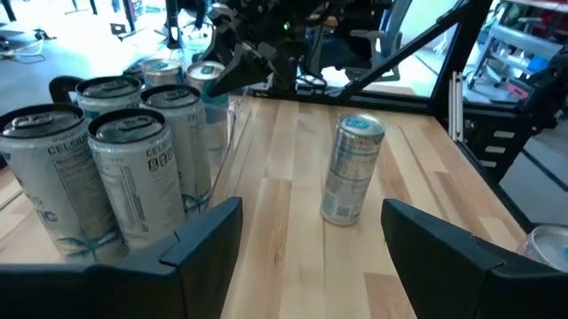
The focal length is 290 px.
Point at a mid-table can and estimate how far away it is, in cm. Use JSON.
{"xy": [350, 168], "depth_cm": 32.1}
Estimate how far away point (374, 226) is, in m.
0.372
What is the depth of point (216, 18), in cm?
39.8
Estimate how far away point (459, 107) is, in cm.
60.3
